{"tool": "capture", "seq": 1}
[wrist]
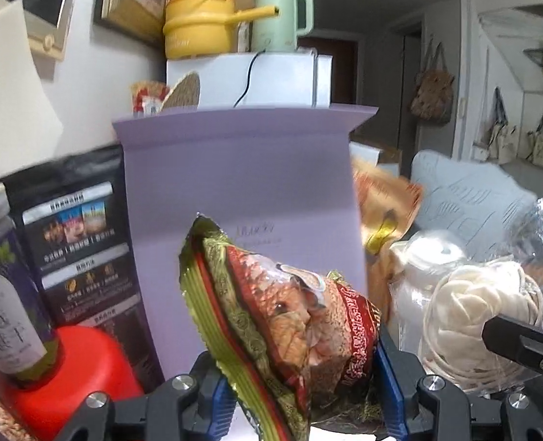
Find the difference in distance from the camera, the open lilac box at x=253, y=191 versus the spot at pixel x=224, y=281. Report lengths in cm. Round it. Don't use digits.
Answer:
Nineteen centimetres
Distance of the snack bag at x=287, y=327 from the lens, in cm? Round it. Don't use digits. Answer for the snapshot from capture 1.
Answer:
Eight centimetres
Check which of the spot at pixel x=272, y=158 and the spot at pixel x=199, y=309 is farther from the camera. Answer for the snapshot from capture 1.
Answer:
The spot at pixel x=272, y=158
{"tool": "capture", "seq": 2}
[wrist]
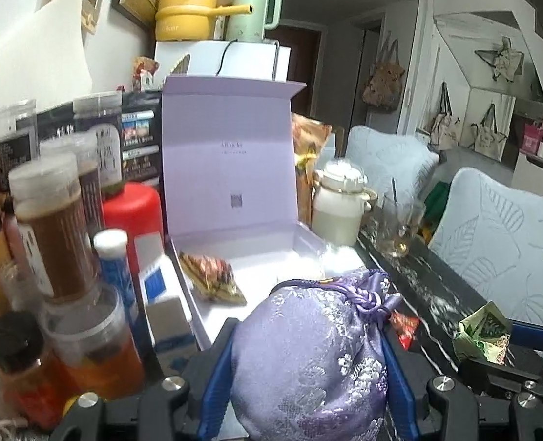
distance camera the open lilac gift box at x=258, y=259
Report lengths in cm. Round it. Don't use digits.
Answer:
Fifty centimetres
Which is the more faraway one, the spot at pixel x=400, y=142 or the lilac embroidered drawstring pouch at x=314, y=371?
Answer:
The spot at pixel x=400, y=142
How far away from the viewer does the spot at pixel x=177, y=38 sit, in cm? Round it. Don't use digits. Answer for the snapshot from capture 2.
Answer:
Ninety-one centimetres
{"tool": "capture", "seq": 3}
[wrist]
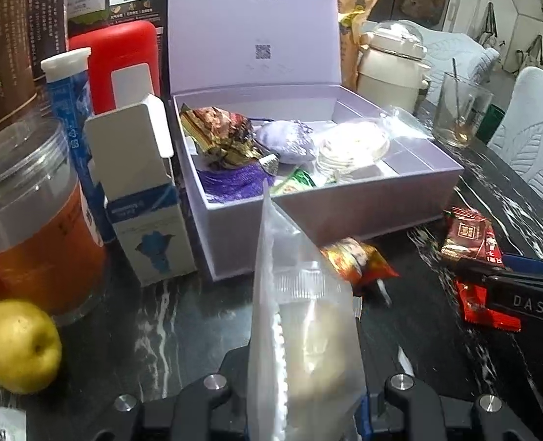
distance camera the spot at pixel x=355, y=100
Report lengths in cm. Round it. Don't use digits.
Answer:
Thirty-five centimetres
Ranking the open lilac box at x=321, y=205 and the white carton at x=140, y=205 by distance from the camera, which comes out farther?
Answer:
The open lilac box
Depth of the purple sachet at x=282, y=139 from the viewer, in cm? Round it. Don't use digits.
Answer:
Twenty-eight centimetres
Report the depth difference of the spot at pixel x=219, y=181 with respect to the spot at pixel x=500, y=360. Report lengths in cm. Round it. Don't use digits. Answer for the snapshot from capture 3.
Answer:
Eleven centimetres
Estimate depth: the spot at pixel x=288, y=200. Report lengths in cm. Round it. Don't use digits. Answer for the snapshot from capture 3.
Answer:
Eighteen centimetres
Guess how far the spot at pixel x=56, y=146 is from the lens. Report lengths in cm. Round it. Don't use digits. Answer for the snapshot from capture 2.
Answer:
Twenty centimetres
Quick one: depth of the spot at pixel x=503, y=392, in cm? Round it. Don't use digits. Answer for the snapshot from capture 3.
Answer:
Thirteen centimetres
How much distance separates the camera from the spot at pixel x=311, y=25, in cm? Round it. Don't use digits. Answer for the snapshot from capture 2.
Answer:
Three hundred thirty-seven centimetres
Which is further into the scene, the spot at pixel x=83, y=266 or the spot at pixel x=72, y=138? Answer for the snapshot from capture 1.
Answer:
The spot at pixel x=72, y=138
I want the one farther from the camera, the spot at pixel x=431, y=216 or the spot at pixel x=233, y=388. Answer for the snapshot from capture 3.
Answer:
The spot at pixel x=431, y=216
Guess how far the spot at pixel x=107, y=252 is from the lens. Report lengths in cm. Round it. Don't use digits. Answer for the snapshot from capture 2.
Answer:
Twenty-four centimetres
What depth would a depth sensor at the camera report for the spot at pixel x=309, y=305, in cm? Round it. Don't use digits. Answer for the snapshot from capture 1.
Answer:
Eight centimetres
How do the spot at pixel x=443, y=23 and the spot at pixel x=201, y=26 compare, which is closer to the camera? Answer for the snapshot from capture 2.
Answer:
The spot at pixel x=201, y=26
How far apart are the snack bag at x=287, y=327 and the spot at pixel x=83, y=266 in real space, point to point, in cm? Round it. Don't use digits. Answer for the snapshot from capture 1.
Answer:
Twenty-one centimetres
